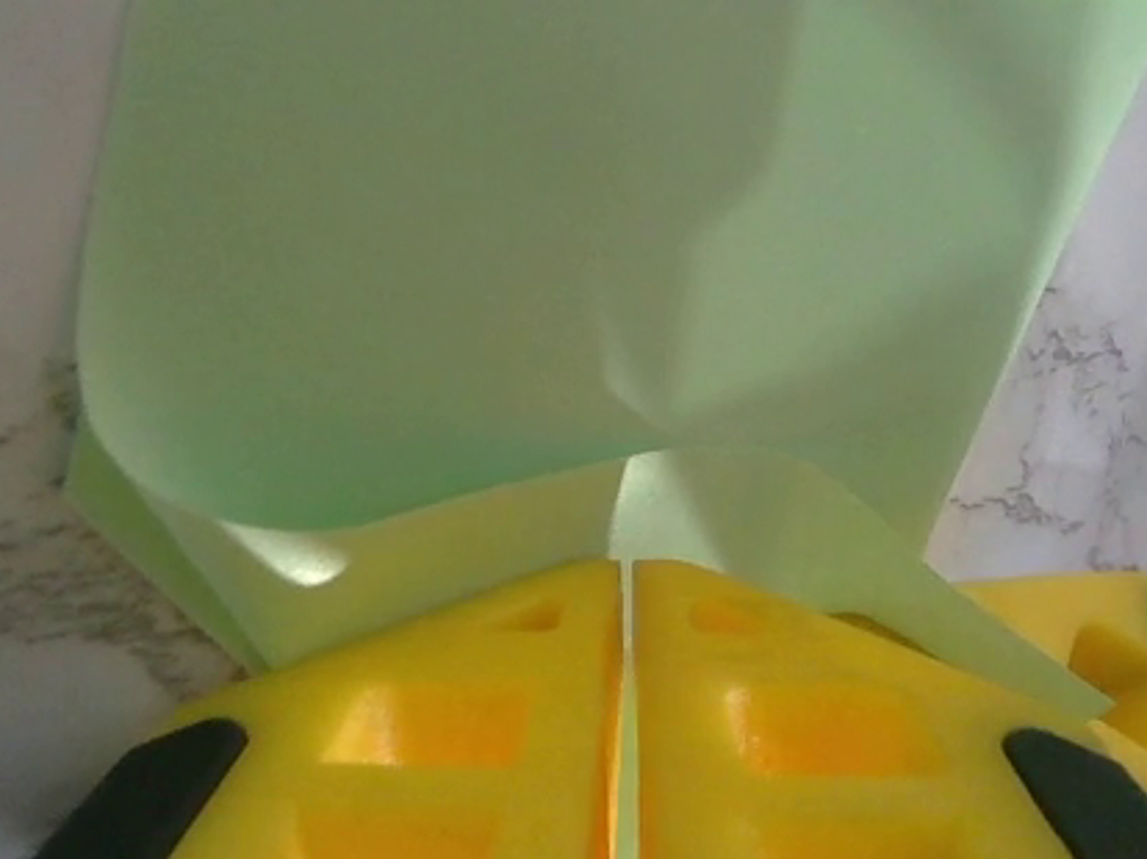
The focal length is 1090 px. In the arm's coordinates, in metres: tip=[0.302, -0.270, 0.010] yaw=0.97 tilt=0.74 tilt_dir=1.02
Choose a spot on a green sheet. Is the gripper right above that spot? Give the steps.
Green sheet: pixel (652, 6)
Where the gripper would land: (625, 616)
Error right in the picture: about 0.002 m
Error up in the picture: about 0.052 m
Picture right, in the arm's axes = (cos(yaw), sin(yaw)) = (cos(0.97), sin(0.97)) = (0.565, 0.825)
Picture up, in the arm's axes = (-sin(yaw), cos(yaw)) = (-0.825, 0.565)
Move = error right * picture right + error up * picture up = 0.002 * (0.565, 0.825) + 0.052 * (-0.825, 0.565) = (-0.042, 0.031) m
Goal = tip + move = (0.302, -0.270) + (-0.042, 0.031) = (0.260, -0.239) m
Length of the move = sqrt((-0.042)^2 + 0.031^2) = 0.052 m
Lined up (within 0.02 m)? 0.052 >= 0.02, so no
